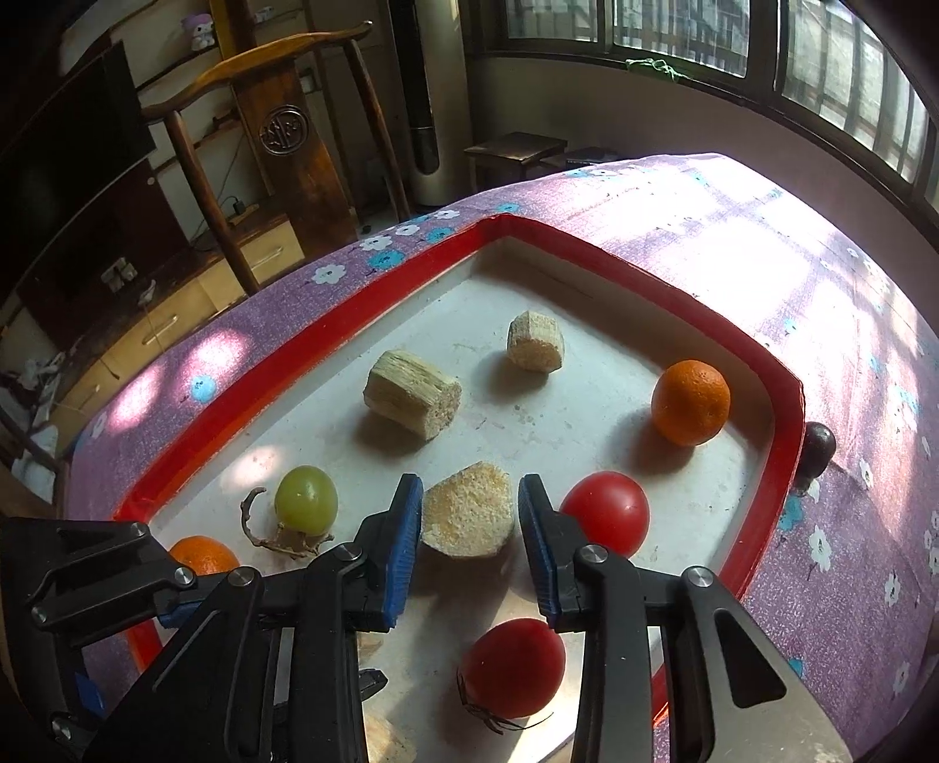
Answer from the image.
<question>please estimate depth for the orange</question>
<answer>0.120m</answer>
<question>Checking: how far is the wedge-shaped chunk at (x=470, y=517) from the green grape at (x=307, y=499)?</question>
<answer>0.061m</answer>
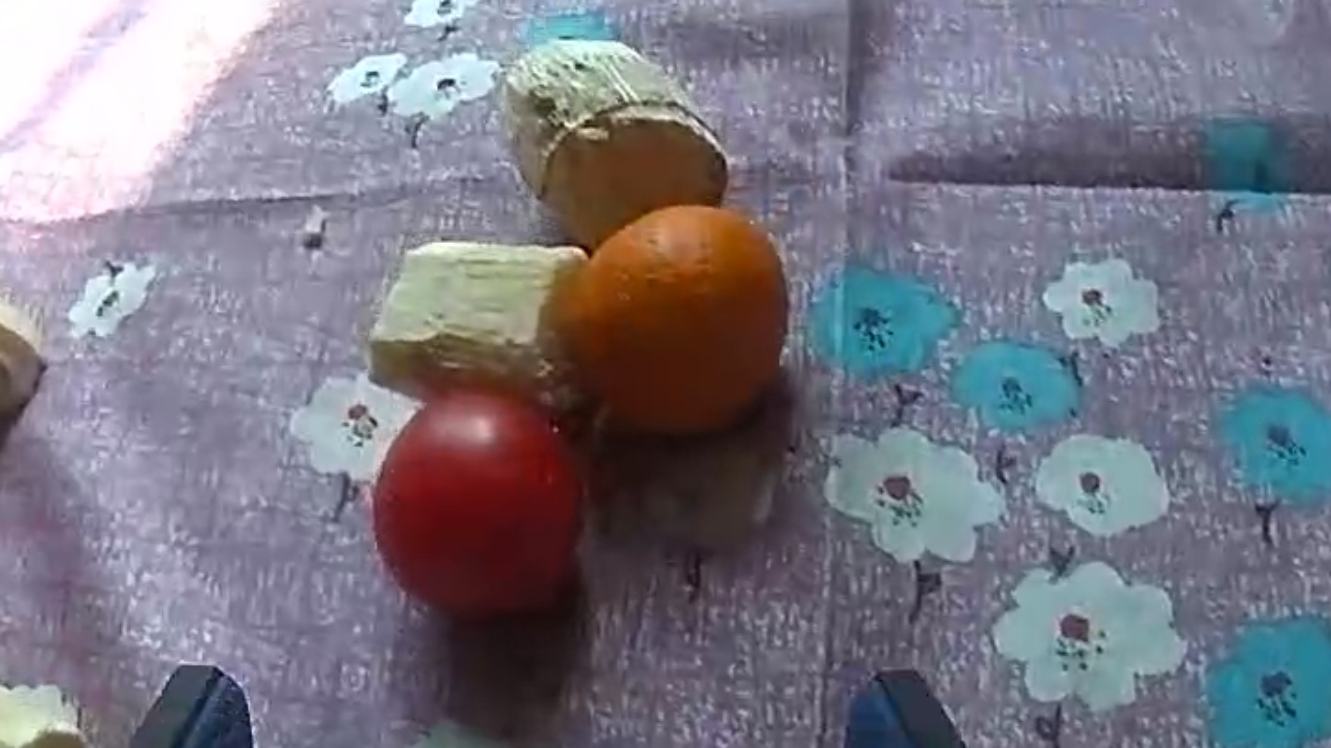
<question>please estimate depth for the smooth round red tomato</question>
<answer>0.160m</answer>
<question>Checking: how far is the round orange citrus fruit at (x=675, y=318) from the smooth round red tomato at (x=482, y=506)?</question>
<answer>0.040m</answer>
